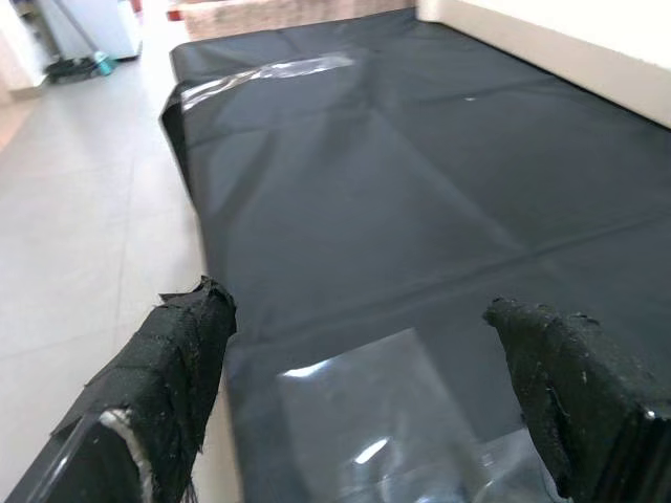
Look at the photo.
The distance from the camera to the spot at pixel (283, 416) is 164 mm.
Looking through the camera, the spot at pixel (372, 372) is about 180 mm away.
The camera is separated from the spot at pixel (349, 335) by 193 mm.
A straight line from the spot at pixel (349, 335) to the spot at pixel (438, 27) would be 522 mm long.
